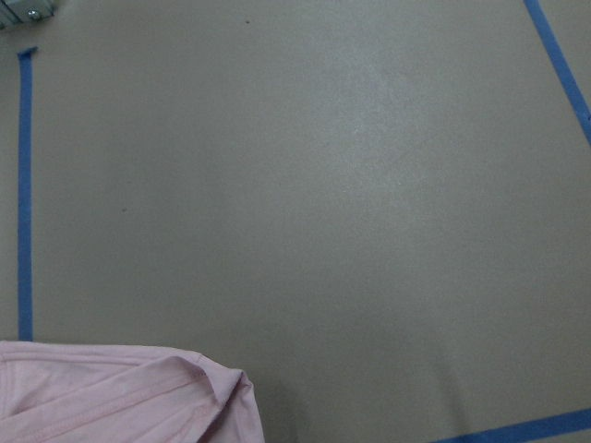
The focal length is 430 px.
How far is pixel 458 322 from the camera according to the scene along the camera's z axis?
25.8 cm

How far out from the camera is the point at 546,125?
29.1cm

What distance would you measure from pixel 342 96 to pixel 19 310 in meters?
0.27

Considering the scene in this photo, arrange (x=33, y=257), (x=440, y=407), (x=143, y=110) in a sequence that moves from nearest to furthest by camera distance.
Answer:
1. (x=440, y=407)
2. (x=33, y=257)
3. (x=143, y=110)

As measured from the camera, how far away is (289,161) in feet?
0.99

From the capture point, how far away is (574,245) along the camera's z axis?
0.27 m

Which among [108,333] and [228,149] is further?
[228,149]

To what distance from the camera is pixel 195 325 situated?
272mm

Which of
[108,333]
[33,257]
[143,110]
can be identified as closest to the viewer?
[108,333]

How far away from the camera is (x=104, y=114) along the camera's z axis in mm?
328

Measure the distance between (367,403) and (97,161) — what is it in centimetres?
25.0

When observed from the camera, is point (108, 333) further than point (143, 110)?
No

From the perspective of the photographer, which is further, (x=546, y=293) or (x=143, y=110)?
(x=143, y=110)

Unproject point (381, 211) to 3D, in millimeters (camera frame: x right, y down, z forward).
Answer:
(57, -6, 283)

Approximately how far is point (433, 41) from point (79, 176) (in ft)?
0.92

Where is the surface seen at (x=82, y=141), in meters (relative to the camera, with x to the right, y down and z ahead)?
(-0.162, -0.059, 0.322)

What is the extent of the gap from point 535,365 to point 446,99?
183 mm

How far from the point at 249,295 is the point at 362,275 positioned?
0.07 metres

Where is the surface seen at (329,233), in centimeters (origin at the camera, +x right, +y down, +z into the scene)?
(2.1, 0.9, 28.2)

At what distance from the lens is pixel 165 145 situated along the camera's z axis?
31.4cm

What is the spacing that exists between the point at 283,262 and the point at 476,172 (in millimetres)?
142

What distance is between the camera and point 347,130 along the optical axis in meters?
0.30

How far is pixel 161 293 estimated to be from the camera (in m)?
0.28
